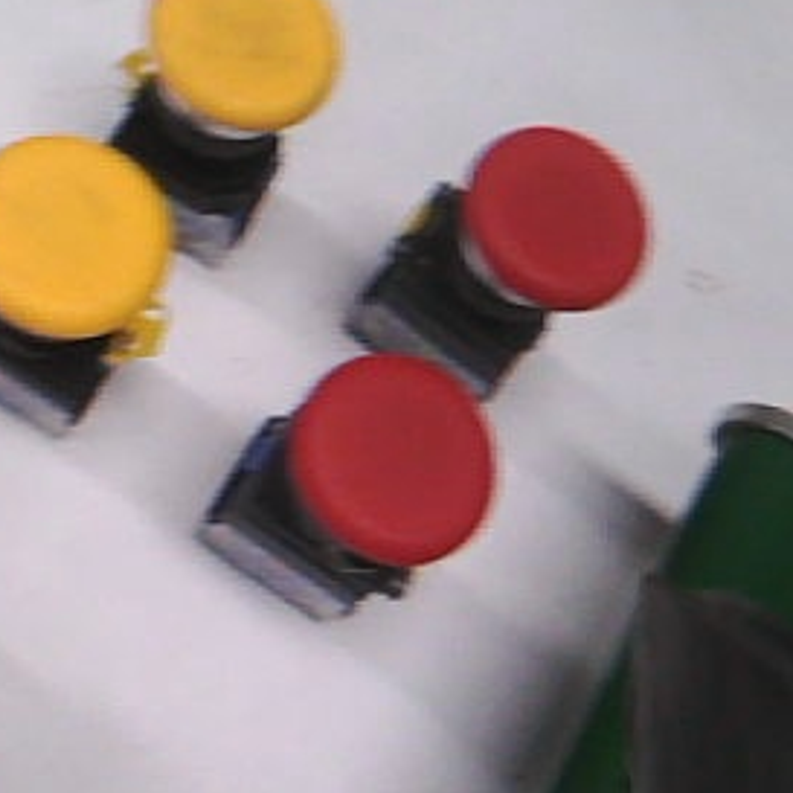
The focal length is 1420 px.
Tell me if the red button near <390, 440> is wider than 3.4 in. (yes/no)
No.

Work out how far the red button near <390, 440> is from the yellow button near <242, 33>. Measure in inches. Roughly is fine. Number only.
3

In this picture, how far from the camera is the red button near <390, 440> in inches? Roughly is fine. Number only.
10

